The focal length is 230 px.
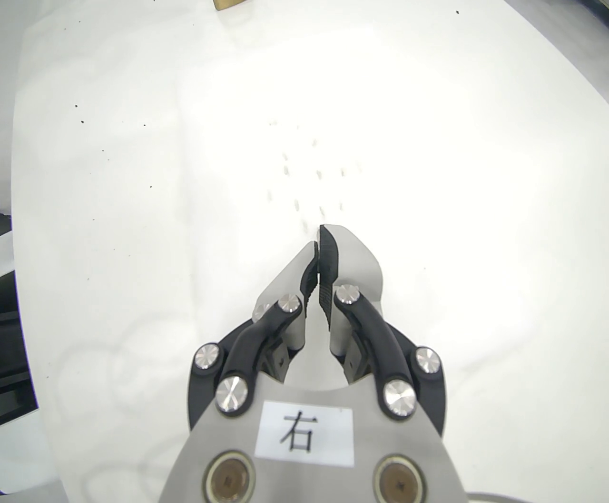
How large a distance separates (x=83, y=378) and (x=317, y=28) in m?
0.370

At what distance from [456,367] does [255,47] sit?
12.62 inches

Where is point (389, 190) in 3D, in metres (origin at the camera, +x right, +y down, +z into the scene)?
(0.064, -0.036, 0.170)

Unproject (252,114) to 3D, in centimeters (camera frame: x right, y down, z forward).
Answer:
(-4.5, -10.9, 19.6)

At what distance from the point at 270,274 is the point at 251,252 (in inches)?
0.83

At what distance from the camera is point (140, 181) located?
0.185 m

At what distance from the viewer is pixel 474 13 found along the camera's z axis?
227 millimetres

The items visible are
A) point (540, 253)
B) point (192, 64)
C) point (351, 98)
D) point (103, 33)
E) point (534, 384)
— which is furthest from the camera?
point (103, 33)

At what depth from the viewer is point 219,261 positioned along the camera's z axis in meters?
0.163

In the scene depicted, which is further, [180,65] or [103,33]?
[103,33]

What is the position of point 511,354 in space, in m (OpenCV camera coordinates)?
(0.135, 0.076, 0.137)

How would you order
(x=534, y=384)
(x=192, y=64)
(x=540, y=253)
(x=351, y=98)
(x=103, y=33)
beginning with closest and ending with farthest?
(x=534, y=384) → (x=540, y=253) → (x=351, y=98) → (x=192, y=64) → (x=103, y=33)

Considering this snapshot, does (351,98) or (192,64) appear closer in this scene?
(351,98)

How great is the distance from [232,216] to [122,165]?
0.383ft

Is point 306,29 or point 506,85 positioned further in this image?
point 306,29

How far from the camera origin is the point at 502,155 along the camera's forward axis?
0.578 ft

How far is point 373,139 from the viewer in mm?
183

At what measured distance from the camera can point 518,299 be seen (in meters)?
0.146

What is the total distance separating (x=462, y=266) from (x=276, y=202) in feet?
0.459

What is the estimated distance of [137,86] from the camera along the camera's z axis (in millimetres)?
214

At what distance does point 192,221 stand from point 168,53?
0.199m

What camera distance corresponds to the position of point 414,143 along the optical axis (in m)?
0.181

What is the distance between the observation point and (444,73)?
20.2 centimetres
